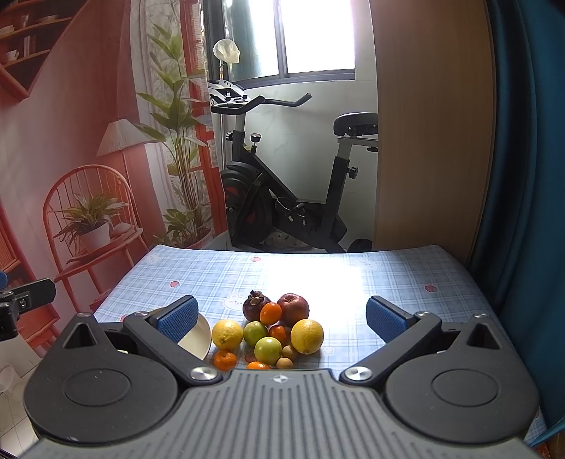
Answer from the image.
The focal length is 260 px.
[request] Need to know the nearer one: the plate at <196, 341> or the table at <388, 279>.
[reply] the plate
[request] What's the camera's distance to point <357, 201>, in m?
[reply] 1.446 meters
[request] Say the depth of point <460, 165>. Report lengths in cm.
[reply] 53.9 centimeters
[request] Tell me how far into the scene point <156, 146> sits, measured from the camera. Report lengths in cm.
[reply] 102.7 centimeters
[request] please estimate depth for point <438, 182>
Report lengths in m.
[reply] 0.595 meters
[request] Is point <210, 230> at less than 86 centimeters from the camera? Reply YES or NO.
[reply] NO
